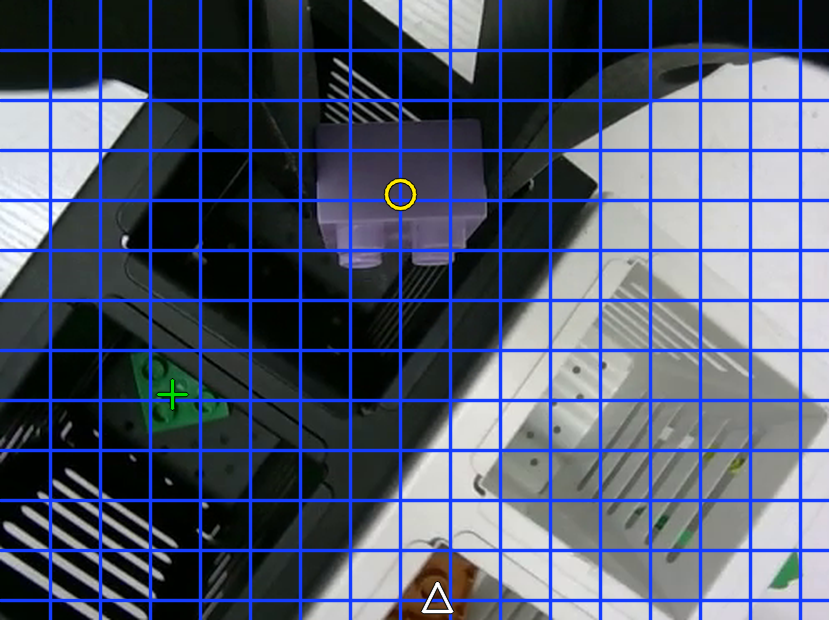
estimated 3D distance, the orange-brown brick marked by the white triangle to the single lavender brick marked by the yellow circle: 8.2 inches
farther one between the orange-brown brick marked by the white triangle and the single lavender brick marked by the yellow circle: the orange-brown brick
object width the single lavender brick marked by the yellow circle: 1.3 inches
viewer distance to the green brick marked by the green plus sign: 9.8 inches
